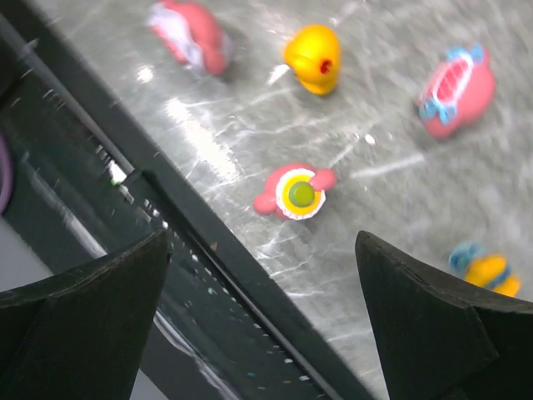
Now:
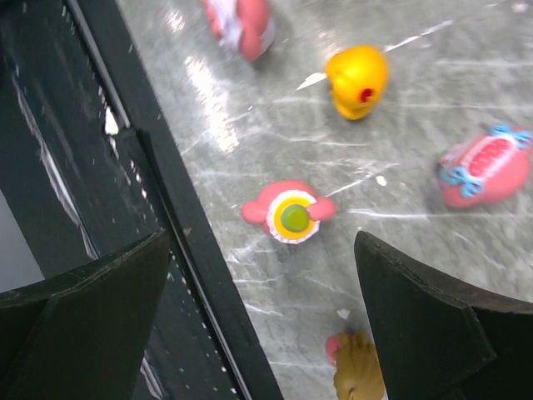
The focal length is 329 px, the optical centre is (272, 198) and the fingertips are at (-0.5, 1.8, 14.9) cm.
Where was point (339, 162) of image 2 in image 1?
[326, 136]
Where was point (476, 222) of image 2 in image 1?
[470, 146]
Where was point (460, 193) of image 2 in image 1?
[440, 123]
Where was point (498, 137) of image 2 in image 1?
[455, 60]
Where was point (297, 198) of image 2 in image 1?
[297, 176]
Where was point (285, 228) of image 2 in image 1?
[295, 206]
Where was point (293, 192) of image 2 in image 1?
[292, 172]
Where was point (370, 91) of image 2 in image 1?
[327, 61]
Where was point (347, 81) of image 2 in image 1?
[304, 59]
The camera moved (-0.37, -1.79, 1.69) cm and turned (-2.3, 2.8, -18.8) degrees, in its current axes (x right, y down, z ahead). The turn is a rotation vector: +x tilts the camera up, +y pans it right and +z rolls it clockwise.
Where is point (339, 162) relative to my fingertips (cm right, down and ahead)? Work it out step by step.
Match in image 1: (326, 136)
Lens distortion: small
Without the rotation = (326, 136) rotated by (2.3, -2.8, 18.8) degrees = (329, 141)
Parallax in y = 141 - 162 = -21 px
Pixels from centre = 141 - 198 = -57 px
Depth = (focal length * move down - pixels from centre * move ahead) / parallax = (329 * (-1.79) - (-57) * 1.69) / (-21) = (-588.91 - (-96.33)) / (-21) = -492.58 / (-21) = 23.5 cm
Right of the camera = (x - centre x) * depth / focal length = (339 - 272) * 23.5 / 329 = 4.8 cm
Down from the camera = (y - centre y) * depth / focal length = (162 - 198) * 23.5 / 329 = -2.6 cm
Offset = (right, down, depth) - fingertips = (4.8, -2.6, 23.5) - (-0.5, 1.8, 14.9) = (5.3, -4.4, 8.6) cm
Between the fingers? no
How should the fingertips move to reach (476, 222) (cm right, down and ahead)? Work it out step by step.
Match in image 1: (470, 146)
Lens distortion: small
Without the rotation = (470, 146) rotated by (2.3, -2.8, 18.8) degrees = (458, 197)
Parallax in y = 197 - 222 = -25 px
Pixels from centre = 197 - 198 = -1 px
Depth = (focal length * move down - pixels from centre * move ahead) / parallax = (329 * (-1.79) - (-1) * 1.69) / (-25) = (-588.91 - (-1.69)) / (-25) = -587.22 / (-25) = 23.5 cm
Right of the camera ~ 14.8 cm
Down from the camera ~ 1.7 cm
Offset = (right, down, depth) - fingertips = (14.8, 1.7, 23.5) - (-0.5, 1.8, 14.9) = (15.3, -0.1, 8.6) cm
Between the fingers? no
